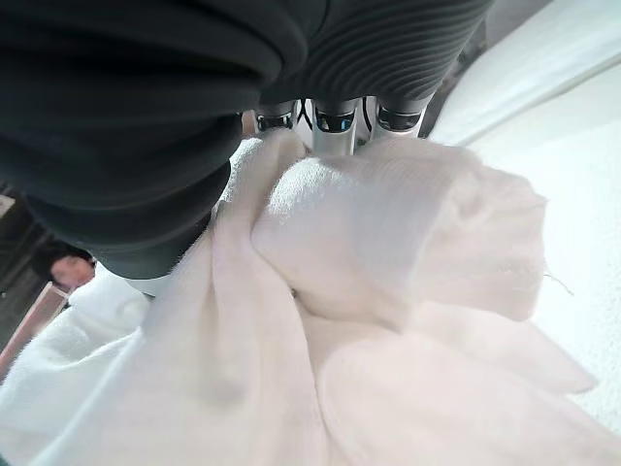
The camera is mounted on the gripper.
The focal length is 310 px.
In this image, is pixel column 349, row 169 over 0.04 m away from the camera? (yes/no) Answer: Yes.
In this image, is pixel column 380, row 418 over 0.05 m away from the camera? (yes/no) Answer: Yes.
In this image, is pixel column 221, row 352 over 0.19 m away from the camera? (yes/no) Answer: No.
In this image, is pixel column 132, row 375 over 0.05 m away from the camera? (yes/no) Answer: Yes.
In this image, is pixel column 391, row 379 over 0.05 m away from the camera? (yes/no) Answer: Yes.
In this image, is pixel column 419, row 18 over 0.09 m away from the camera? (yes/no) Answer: No.
